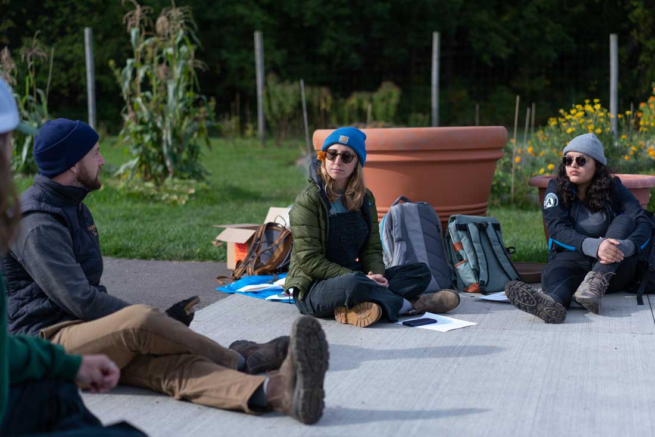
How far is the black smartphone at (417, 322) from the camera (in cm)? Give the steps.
Opposite edges: (402, 324), (436, 319)
True size parallel to the image plane ≈ 19.2 cm
Apparent size = sqrt((436 - 402)^2 + (324 - 319)^2) = 34 px
Focal length ≈ 760 px
Depth = focal length * true size / apparent size = 760 * 19.2 / 34 = 429.2 cm
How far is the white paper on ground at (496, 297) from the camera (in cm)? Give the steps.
Opposite edges: (479, 297), (508, 300)
True size parallel to the image plane ≈ 19.2 cm
Apparent size = sqrt((508 - 479)^2 + (300 - 297)^2) = 29 px
Depth = focal length * true size / apparent size = 760 * 19.2 / 29 = 503.2 cm
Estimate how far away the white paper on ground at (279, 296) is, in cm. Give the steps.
Opposite edges: (265, 297), (293, 300)
True size parallel to the image plane ≈ 17.8 cm
Apparent size = sqrt((293 - 265)^2 + (300 - 297)^2) = 28 px
Depth = focal length * true size / apparent size = 760 * 17.8 / 28 = 483.1 cm
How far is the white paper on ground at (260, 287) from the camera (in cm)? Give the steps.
Opposite edges: (237, 290), (282, 287)
True size parallel to the image plane ≈ 31.1 cm
Apparent size = sqrt((282 - 237)^2 + (290 - 287)^2) = 45 px
Depth = focal length * true size / apparent size = 760 * 31.1 / 45 = 525.2 cm
